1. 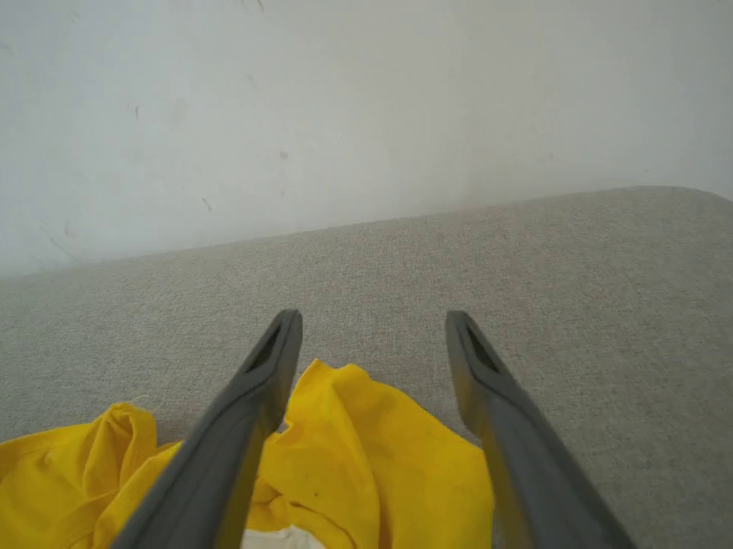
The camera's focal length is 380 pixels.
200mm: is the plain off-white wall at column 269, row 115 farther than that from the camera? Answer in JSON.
{"answer": true}
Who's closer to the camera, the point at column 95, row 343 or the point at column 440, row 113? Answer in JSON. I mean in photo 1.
{"answer": "point at column 95, row 343"}
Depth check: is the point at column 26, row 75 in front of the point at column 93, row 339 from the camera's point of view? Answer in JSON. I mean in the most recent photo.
{"answer": false}
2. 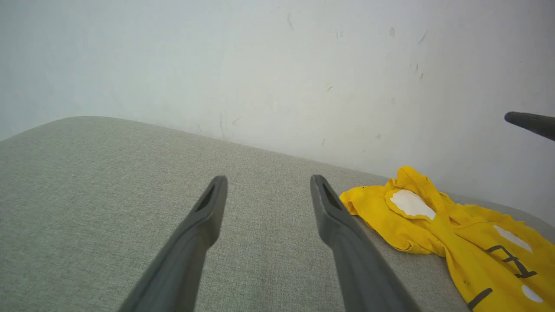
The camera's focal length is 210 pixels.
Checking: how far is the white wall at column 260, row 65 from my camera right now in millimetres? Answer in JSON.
{"answer_mm": 460}
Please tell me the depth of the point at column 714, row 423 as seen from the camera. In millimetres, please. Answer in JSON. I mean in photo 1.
{"answer_mm": 157}
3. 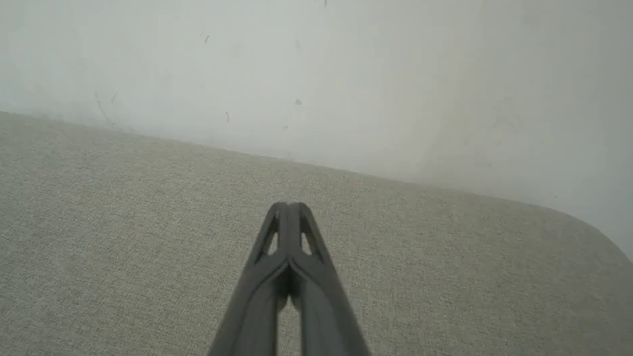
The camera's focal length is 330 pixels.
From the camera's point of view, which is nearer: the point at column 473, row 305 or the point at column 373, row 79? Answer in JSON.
{"answer": "point at column 473, row 305"}
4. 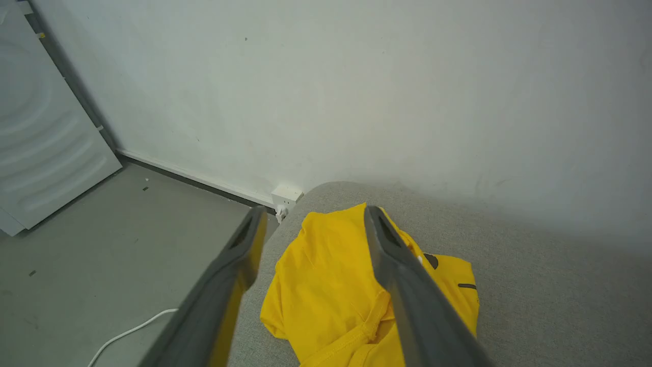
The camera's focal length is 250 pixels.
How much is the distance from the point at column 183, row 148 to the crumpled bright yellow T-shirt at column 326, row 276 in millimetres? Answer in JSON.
{"answer_mm": 837}
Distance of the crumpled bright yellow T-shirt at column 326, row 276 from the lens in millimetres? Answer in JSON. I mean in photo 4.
{"answer_mm": 308}
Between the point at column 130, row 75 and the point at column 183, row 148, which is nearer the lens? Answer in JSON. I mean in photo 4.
{"answer": "point at column 130, row 75"}
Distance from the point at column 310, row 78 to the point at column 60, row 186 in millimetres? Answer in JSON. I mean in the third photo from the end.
{"answer_mm": 439}
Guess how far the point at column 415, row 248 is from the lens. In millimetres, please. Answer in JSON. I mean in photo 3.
{"answer_mm": 331}
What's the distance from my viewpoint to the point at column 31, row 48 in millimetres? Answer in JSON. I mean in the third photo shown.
{"answer_mm": 546}
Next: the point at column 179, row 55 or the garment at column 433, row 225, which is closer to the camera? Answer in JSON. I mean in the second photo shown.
{"answer": "garment at column 433, row 225"}
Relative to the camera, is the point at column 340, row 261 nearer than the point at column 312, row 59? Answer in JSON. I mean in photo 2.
{"answer": true}
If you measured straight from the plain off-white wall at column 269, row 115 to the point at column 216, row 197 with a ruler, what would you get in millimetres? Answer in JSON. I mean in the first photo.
{"answer_mm": 135}
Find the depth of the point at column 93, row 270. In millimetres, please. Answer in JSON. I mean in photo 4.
{"answer_mm": 773}
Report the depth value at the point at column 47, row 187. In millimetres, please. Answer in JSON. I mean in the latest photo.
{"answer_mm": 898}
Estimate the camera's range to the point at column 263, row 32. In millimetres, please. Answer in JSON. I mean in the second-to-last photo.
{"answer_mm": 469}
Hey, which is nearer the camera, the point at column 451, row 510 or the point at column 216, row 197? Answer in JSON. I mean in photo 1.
{"answer": "point at column 451, row 510"}
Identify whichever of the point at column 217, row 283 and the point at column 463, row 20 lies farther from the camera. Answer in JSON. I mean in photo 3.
{"answer": "point at column 463, row 20"}
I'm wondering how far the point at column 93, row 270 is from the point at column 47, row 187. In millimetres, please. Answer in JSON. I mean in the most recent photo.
{"answer_mm": 428}
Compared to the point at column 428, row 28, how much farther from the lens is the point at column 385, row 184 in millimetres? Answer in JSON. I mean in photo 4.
{"answer_mm": 232}
